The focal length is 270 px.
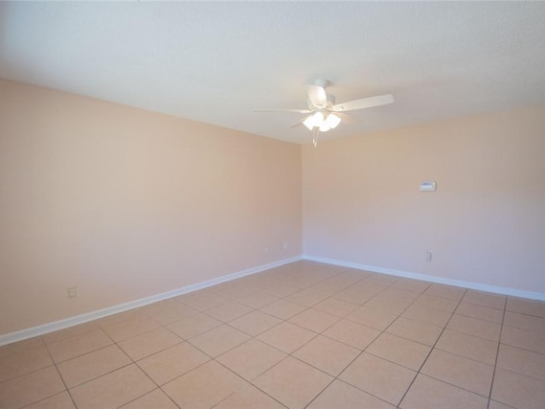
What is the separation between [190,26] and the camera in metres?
1.81

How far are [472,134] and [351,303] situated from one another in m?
2.91

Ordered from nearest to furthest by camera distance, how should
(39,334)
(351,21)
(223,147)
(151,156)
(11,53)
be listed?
(351,21) < (11,53) < (39,334) < (151,156) < (223,147)

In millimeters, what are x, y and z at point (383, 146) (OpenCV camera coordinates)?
(1933, -1013, 4509)

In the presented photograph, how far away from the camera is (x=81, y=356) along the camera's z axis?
7.97 feet

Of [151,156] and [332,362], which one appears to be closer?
[332,362]

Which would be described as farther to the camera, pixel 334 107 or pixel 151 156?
pixel 151 156

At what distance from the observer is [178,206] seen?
3842 millimetres

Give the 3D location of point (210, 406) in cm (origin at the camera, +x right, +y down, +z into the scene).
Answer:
(-41, 135, 179)

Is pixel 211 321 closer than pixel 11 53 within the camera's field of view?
No

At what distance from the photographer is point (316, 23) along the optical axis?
5.71 ft

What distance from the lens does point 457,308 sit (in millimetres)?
3103

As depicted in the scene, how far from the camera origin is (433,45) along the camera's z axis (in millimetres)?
1941

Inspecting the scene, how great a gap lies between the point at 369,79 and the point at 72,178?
10.7 ft

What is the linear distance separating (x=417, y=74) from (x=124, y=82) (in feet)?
9.25

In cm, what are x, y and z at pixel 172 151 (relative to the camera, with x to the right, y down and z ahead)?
(-137, -73, 376)

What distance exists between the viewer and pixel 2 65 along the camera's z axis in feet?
7.80

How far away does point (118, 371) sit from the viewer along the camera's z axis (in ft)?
7.26

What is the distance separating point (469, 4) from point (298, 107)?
1.96 m

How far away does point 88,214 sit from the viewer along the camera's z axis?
309 centimetres

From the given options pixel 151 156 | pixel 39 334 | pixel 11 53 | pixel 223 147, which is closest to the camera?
pixel 11 53

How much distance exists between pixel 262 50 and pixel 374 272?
4.03 meters

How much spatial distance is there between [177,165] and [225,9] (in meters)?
2.50
